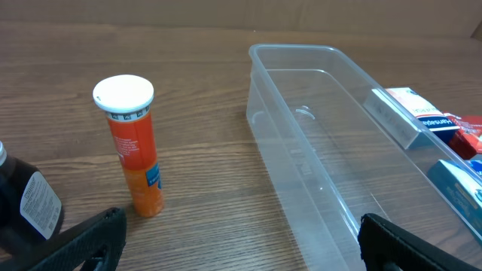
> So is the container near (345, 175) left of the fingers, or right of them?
right
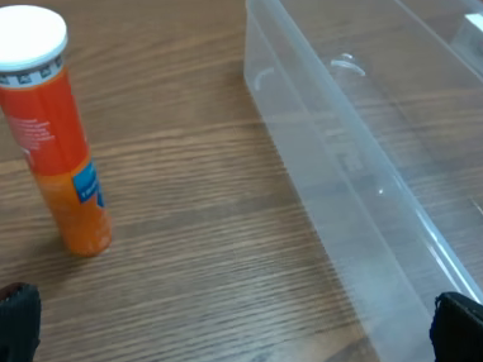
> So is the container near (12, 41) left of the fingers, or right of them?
left
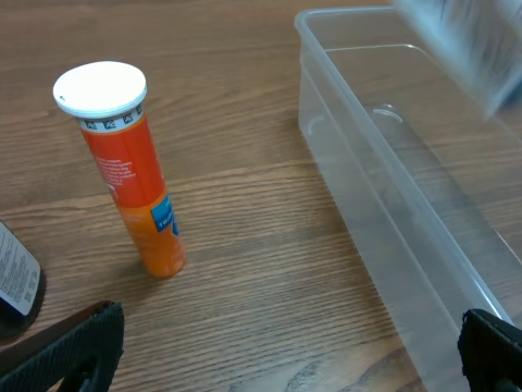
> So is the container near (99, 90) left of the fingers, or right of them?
left
